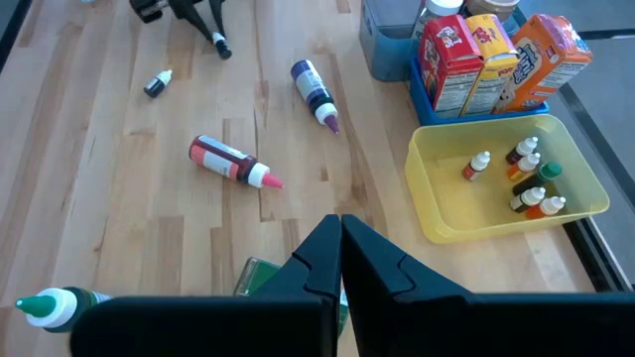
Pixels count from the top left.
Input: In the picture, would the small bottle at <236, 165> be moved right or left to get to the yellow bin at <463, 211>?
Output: Right.
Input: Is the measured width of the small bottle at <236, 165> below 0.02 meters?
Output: No.
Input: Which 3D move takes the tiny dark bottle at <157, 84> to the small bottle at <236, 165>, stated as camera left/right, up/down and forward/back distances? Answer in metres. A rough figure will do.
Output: 0.13 meters to the right; 0.11 meters down; 0.07 meters back.
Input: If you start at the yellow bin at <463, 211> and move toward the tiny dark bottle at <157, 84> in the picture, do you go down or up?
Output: Up.
